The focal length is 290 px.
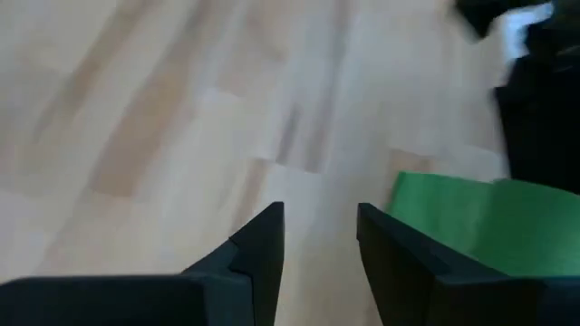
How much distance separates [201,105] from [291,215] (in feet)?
0.31

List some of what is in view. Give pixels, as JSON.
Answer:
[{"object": "bandage", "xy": [479, 225]}]

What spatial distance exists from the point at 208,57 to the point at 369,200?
5.95 inches

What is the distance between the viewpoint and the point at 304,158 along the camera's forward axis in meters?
0.19

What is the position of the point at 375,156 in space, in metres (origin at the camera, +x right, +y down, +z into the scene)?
(0.055, -0.005, 0.201)

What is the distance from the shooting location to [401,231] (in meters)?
0.08

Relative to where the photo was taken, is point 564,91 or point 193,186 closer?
point 564,91

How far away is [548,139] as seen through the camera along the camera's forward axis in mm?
125

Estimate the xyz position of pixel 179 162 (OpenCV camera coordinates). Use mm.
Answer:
(-72, -1, 182)

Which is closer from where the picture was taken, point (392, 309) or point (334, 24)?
point (392, 309)

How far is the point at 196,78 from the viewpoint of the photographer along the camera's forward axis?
0.671 feet

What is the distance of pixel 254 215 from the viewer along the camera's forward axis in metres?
0.18

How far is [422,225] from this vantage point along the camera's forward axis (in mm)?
176

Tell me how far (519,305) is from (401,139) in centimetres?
18.0

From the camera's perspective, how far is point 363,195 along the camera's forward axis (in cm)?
19.0

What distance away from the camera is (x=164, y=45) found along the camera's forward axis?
0.691ft

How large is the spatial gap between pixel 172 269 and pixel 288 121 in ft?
0.38

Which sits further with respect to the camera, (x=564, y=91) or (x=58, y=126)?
(x=58, y=126)
